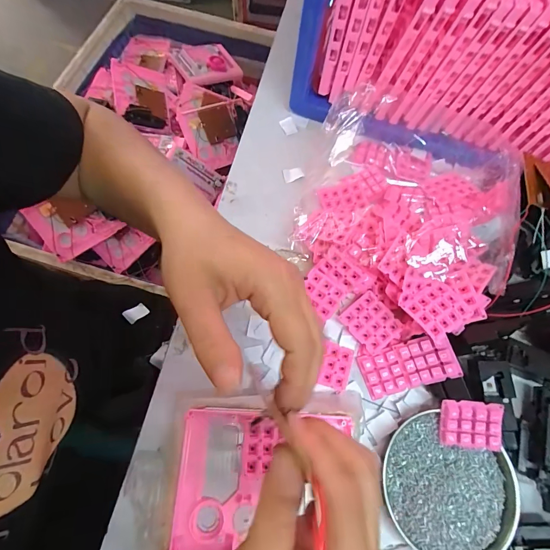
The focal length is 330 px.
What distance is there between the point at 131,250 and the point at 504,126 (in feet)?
2.195

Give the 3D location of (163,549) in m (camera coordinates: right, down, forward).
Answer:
(-0.098, 0.241, 0.285)

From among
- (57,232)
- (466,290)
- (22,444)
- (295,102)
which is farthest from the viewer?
(57,232)

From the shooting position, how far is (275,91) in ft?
1.601

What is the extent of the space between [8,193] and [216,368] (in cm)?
25.3

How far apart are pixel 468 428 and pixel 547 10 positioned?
431 mm

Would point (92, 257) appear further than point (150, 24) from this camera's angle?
No

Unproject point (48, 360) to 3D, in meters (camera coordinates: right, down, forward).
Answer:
(-0.167, 0.063, 0.241)

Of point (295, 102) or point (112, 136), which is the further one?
point (295, 102)

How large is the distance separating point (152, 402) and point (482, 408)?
13.81 inches

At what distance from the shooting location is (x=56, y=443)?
256mm

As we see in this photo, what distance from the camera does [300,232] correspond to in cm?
39.0

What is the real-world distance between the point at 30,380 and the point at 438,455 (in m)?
0.383

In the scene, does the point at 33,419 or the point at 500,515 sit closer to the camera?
the point at 33,419

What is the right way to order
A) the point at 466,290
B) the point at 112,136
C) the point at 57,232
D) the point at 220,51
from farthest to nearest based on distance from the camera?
1. the point at 220,51
2. the point at 57,232
3. the point at 466,290
4. the point at 112,136

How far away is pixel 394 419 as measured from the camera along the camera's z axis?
0.358 metres

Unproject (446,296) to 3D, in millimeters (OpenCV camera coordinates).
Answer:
(186, 24, 353)

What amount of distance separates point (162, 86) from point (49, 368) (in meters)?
0.851

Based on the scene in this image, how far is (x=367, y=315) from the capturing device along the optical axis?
15.09 inches

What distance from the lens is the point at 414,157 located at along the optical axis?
1.548 feet

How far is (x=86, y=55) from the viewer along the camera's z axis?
90.3cm

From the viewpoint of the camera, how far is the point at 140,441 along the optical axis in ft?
1.125

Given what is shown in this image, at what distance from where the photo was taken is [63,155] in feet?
0.964
